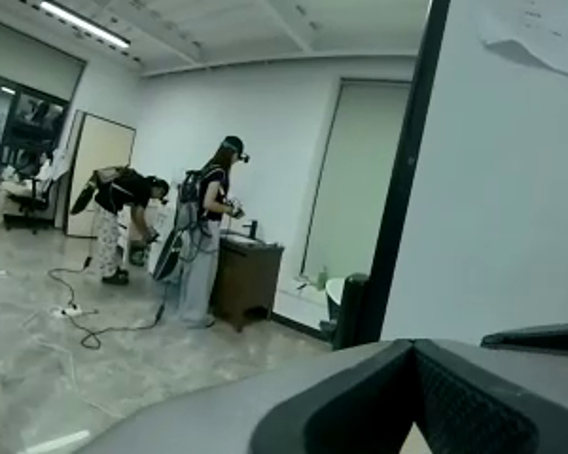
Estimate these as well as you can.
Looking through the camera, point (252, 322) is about 115.5 in away.
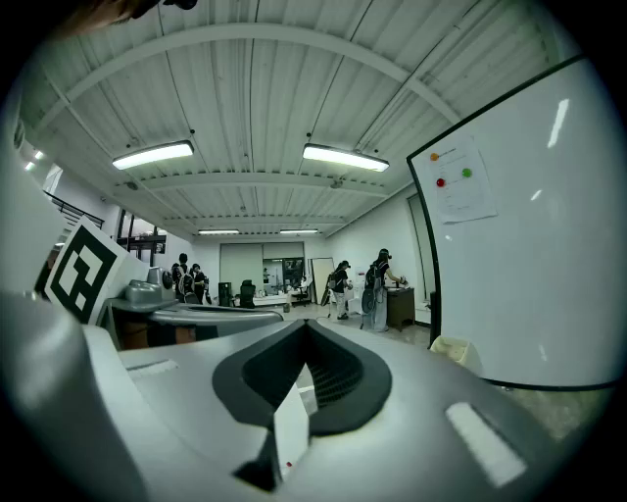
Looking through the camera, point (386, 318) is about 102.1 in away.
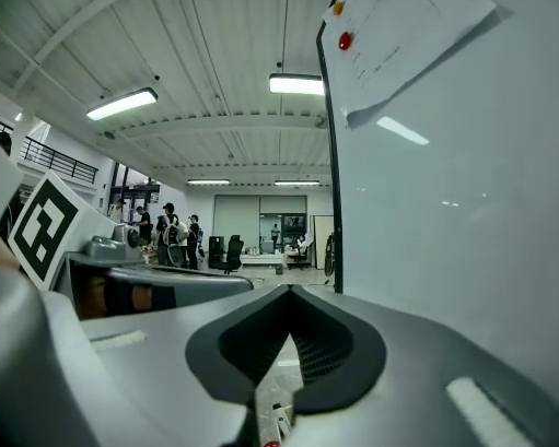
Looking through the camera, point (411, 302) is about 4.2 in away.
